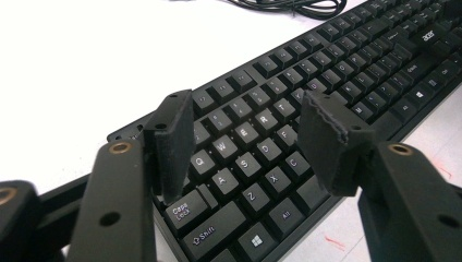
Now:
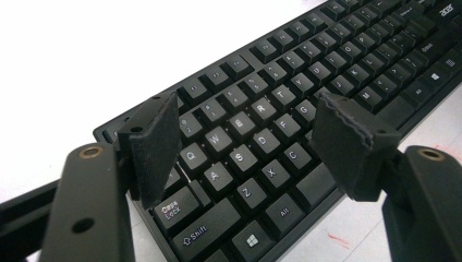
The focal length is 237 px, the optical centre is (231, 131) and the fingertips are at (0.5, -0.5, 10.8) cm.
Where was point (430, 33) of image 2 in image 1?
[415, 55]
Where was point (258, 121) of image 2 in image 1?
[261, 131]
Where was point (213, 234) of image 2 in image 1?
[220, 234]
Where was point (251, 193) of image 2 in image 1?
[255, 197]
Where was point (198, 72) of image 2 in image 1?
[206, 84]
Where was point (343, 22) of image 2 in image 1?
[337, 43]
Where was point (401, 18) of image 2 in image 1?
[389, 41]
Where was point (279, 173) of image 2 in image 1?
[281, 178]
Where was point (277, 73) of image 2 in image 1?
[278, 88]
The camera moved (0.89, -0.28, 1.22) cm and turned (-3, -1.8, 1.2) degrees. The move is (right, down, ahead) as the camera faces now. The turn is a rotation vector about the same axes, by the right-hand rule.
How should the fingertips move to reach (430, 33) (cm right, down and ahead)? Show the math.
In image 1: (415, 55)
Lens distortion: small
Without the rotation = (415, 55) rotated by (3, 1.8, -1.2) degrees = (429, 35)
Disparity in y = 35 - 33 = 2 px, too small to triangulate
Depth ≈ 20.8 cm
Right of the camera ≈ 17.7 cm
Down from the camera ≈ -8.6 cm
Offset = (right, down, depth) - fingertips = (17.7, -8.6, 20.8) - (0.5, -0.5, 10.8) = (17.2, -8.1, 10.0) cm
Would closing now pinch that exact spot? no
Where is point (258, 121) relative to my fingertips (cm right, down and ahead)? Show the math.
In image 1: (261, 131)
Lens distortion: small
Without the rotation = (261, 131) rotated by (3, 1.8, -1.2) degrees = (269, 118)
Disparity in x = 269 - 258 = 11 px
Pixels from centre = 269 - 231 = 38 px
Depth = (focal length × move right - pixels from centre × move ahead) / disparity = (237 × 0.89 - 38 × 1.22) / 11 = (210.93 - 46.36) / 11 = 164.57 / 11 = 15.0 cm
Right of the camera = (x - centre x) × depth / focal length = (258 - 231) × 15.0 / 237 = 1.7 cm
Down from the camera = (y - centre y) × depth / focal length = (121 - 131) × 15.0 / 237 = -0.6 cm
Offset = (right, down, depth) - fingertips = (1.7, -0.6, 15.0) - (0.5, -0.5, 10.8) = (1.2, -0.1, 4.2) cm
Would closing now pinch that exact spot? no
